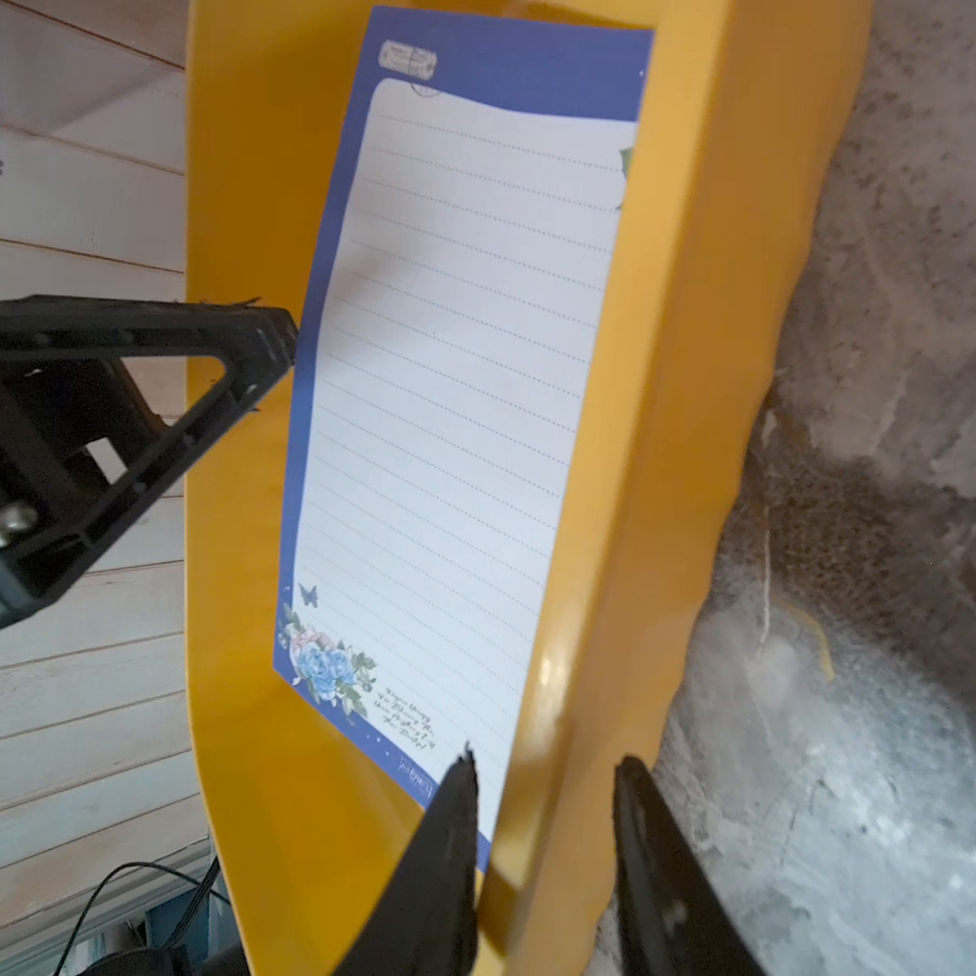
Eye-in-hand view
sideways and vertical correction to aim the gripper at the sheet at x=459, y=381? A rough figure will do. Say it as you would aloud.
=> left: three centimetres, up: four centimetres
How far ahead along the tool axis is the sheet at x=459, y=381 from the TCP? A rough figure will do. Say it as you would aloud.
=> ten centimetres
